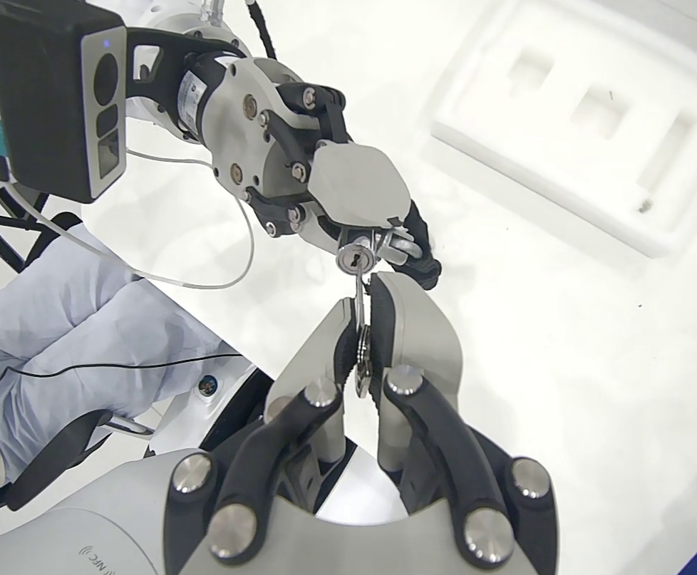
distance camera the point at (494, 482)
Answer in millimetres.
Roughly 61 mm.
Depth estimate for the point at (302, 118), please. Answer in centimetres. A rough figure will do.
Roughly 17 cm.
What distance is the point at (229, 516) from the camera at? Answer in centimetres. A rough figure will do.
Roughly 6 cm.
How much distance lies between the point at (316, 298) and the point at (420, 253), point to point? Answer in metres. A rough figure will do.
Roughly 0.30 m.
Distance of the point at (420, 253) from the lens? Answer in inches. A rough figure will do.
Roughly 7 in.
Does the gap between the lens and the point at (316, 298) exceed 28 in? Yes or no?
No.
